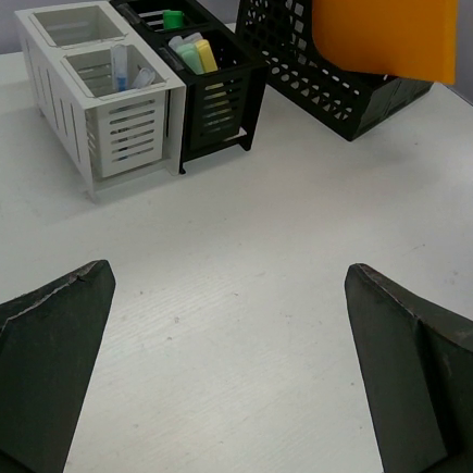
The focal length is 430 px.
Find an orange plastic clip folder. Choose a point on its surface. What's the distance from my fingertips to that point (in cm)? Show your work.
Where the fingertips would meet: at (227, 272), depth ≈ 14.9 cm
Orange plastic clip folder: at (385, 12), depth ≈ 53.3 cm
Forward = object depth - fingertip depth = 53.3 - 14.9 = 38.4 cm
Right of the fingertips ≈ 18.5 cm
Down from the fingertips ≈ -28.3 cm
Straight-line distance = √(forward² + right² + down²) = √(38.4² + 18.5² + (-28.3)²) = 51.2 cm
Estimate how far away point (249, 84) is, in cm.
49.3
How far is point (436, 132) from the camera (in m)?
0.679
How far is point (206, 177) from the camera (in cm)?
53.3
